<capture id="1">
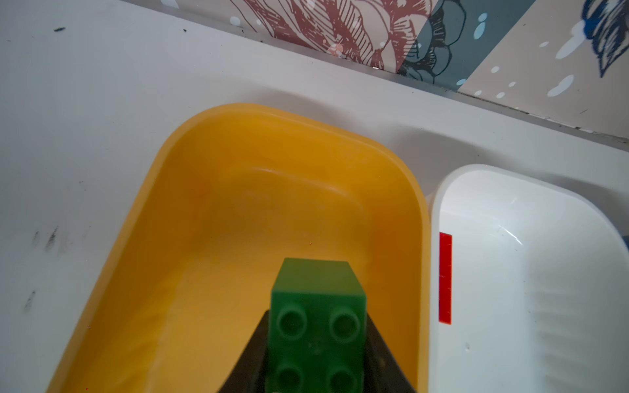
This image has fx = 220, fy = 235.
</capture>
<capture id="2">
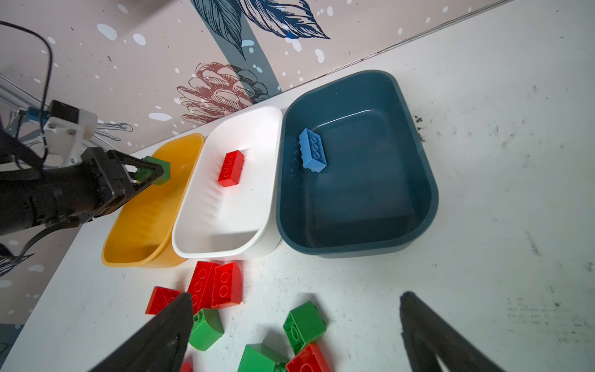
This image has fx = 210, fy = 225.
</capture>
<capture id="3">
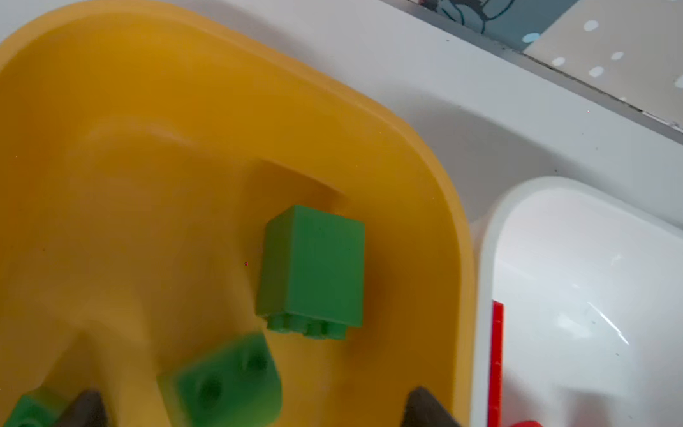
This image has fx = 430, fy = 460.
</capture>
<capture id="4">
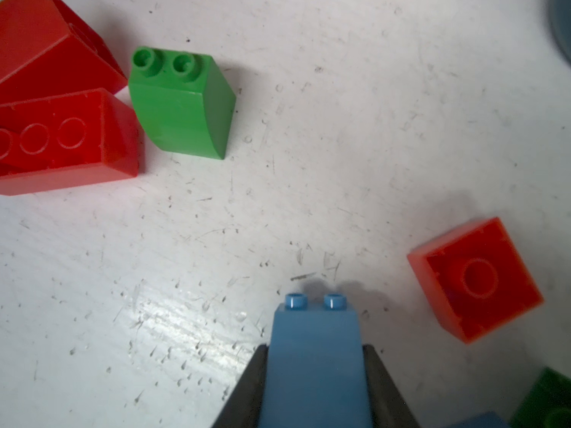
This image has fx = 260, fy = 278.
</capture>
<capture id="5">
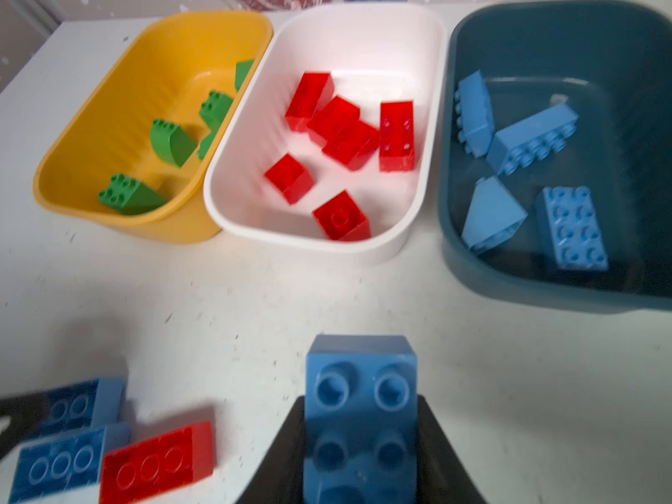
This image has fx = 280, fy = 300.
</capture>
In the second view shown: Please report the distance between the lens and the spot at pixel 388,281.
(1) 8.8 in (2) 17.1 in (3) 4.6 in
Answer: 1
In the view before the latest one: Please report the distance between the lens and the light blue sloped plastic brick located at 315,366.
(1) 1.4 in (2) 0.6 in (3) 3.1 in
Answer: 3
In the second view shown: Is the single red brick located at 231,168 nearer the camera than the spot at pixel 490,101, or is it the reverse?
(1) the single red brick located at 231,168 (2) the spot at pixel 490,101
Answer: 2
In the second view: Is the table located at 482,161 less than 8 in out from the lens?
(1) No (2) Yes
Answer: 1
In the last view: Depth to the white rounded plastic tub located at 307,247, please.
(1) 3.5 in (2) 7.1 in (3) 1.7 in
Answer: 2
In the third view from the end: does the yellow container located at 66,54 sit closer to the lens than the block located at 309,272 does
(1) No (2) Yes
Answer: 2
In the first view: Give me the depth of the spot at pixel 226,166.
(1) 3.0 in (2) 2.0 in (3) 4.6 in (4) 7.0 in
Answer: 4
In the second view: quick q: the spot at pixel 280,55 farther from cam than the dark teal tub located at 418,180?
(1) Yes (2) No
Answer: 1
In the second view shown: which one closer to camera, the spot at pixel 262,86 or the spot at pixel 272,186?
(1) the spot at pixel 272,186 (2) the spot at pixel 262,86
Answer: 1
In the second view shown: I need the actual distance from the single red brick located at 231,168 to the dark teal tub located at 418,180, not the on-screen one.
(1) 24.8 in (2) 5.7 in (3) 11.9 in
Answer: 3
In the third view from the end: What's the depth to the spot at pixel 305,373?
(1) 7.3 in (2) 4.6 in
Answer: 1
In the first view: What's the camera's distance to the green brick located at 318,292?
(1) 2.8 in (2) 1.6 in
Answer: 1
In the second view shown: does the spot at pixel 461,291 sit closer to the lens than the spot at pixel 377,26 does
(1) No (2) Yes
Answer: 2
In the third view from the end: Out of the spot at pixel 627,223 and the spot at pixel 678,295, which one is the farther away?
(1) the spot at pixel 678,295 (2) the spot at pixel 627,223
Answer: 1
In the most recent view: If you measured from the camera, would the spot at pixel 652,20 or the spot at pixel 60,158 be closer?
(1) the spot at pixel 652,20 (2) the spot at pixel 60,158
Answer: 1
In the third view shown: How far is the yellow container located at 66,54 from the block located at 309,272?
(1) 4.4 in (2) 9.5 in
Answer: 1
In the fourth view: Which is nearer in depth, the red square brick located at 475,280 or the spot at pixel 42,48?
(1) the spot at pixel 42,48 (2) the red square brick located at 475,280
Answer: 2
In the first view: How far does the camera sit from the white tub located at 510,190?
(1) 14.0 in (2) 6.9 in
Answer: 2
